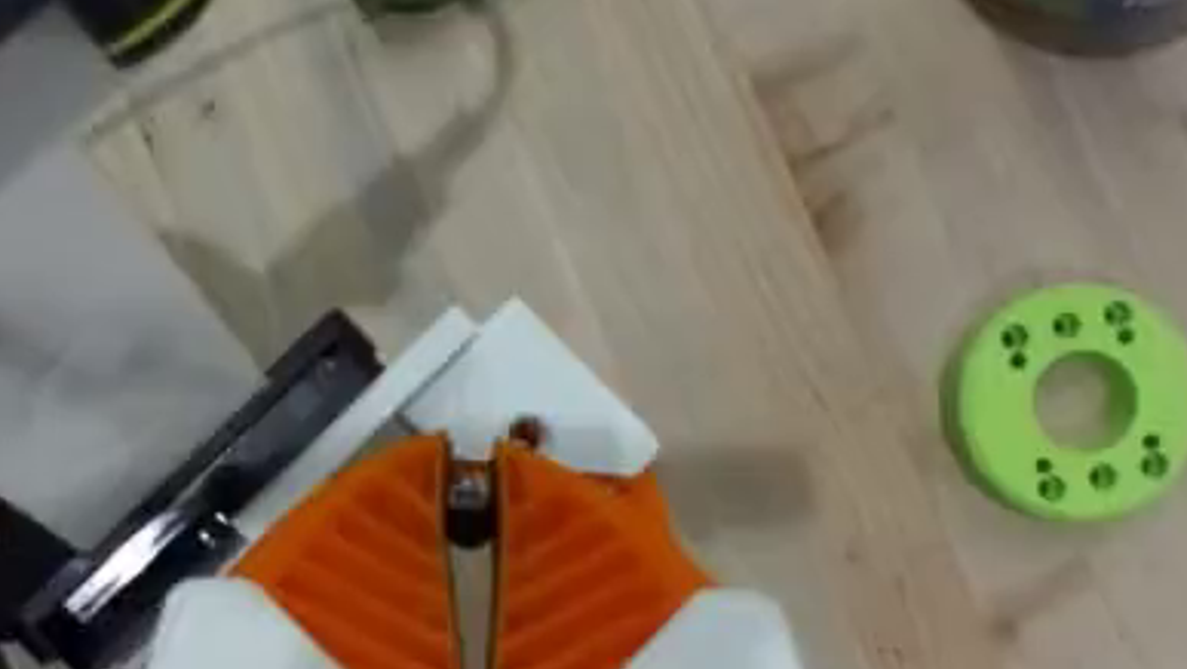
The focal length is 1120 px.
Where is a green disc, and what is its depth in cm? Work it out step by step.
Location: (1081, 320)
Opposite edges: (1073, 286), (1073, 520)
Apparent size = 520 - 286 = 234 px
Actual size ~ 8.6 cm
Distance from the camera = focal length * actual size / apparent size = 1120 * 8.6 / 234 = 41.2 cm
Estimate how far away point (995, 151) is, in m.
0.43
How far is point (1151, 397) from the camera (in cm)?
41.0
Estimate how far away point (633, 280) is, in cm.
43.7
